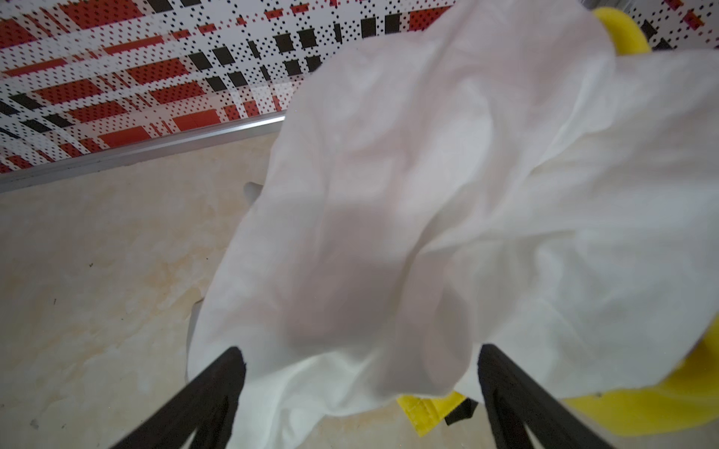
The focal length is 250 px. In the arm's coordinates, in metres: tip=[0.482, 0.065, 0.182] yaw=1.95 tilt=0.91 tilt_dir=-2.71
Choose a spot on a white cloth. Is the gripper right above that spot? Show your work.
White cloth: pixel (490, 195)
Going straight down, the gripper lands at: (364, 360)
Error right in the image ~ 0.060 m
Error up in the image ~ 0.063 m
Image right, in the arm's axes = (cos(yaw), sin(yaw)) = (cos(1.95), sin(1.95)) = (-0.370, 0.929)
Image up, in the arm's axes = (-sin(yaw), cos(yaw)) = (-0.929, -0.370)
Move = error right * image right + error up * image up = 0.060 * (-0.370, 0.929) + 0.063 * (-0.929, -0.370) = (-0.081, 0.032) m
New position = tip + move = (0.482, 0.065) + (-0.081, 0.032) = (0.401, 0.097) m
Distance to move = sqrt((-0.081)**2 + 0.032**2) = 0.087 m
Lined up (within 0.02 m)? 0.087 >= 0.02, so no
